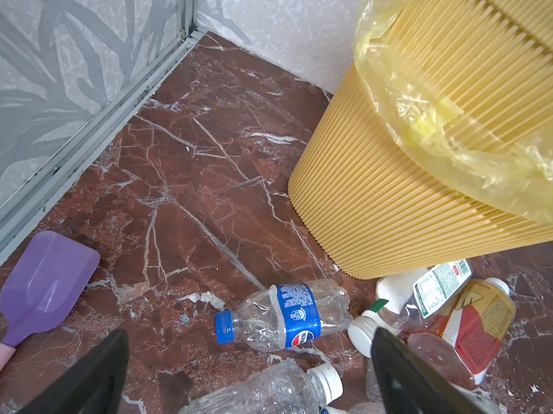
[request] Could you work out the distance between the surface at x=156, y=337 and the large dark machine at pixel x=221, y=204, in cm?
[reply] The camera can't see the large dark machine from here.
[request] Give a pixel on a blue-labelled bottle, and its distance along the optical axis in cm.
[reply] x=294, y=316, 27.5 centimetres
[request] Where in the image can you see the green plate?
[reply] I can't find the green plate in this picture.
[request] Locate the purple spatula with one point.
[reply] x=47, y=282
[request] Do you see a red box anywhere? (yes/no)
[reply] no
